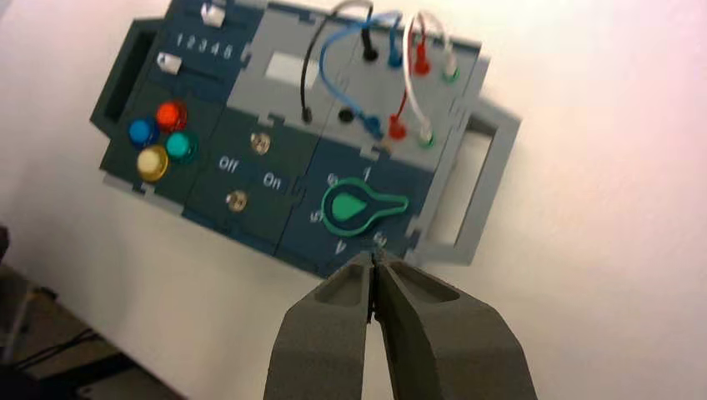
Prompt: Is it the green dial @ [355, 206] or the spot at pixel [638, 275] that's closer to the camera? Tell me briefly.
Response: The green dial @ [355, 206] is nearer.

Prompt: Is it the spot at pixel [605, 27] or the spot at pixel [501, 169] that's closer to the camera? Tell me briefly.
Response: The spot at pixel [501, 169] is nearer.

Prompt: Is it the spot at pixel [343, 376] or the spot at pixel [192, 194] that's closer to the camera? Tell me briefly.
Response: The spot at pixel [343, 376] is nearer.

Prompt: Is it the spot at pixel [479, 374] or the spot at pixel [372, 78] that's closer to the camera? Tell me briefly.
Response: The spot at pixel [479, 374] is nearer.

